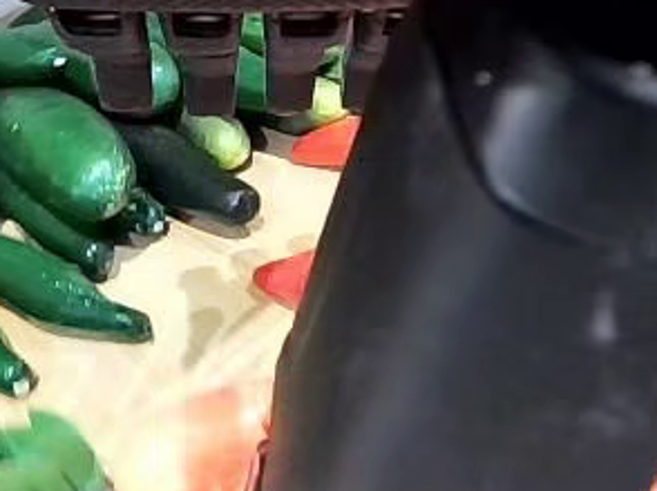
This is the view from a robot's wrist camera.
Between the spot at pixel (x=309, y=197) and the spot at pixel (x=244, y=318), which is further from where the shot was taken?
spot at pixel (x=309, y=197)
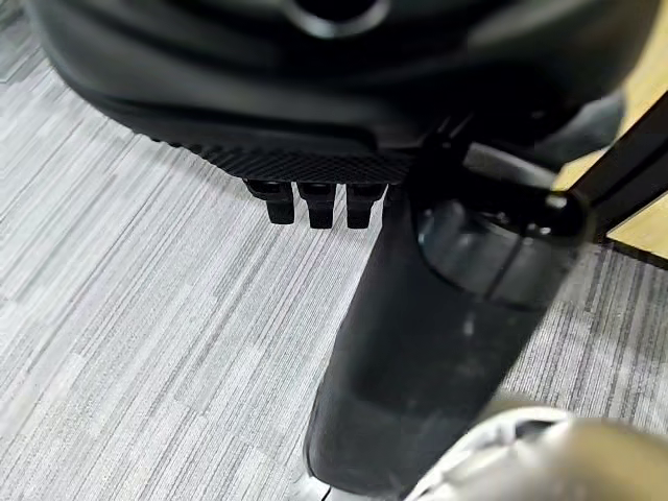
Between the spot at pixel (x=17, y=281) and the spot at pixel (x=565, y=364), which is further from where the shot was taken?
spot at pixel (x=17, y=281)
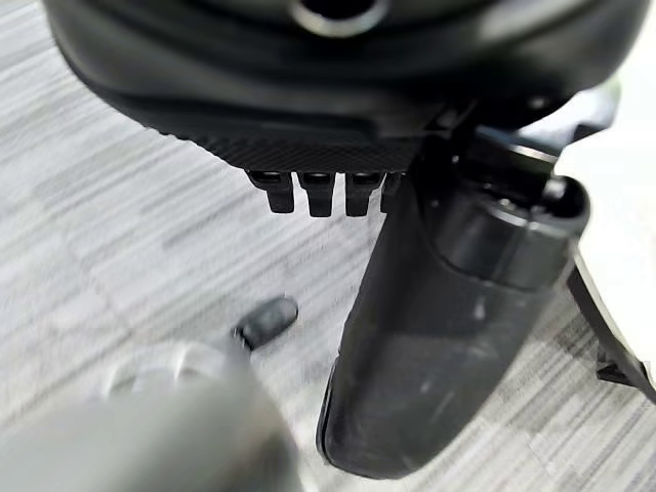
Between the spot at pixel (x=515, y=251) and the spot at pixel (x=132, y=211), which is further from where the shot was taken?
spot at pixel (x=132, y=211)
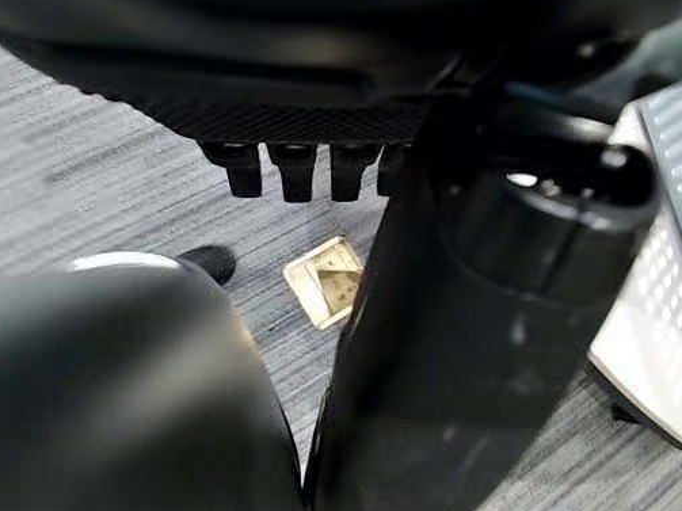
Between the spot at pixel (x=194, y=254) and the spot at pixel (x=236, y=494), which is further from where the shot was taken?
spot at pixel (x=194, y=254)
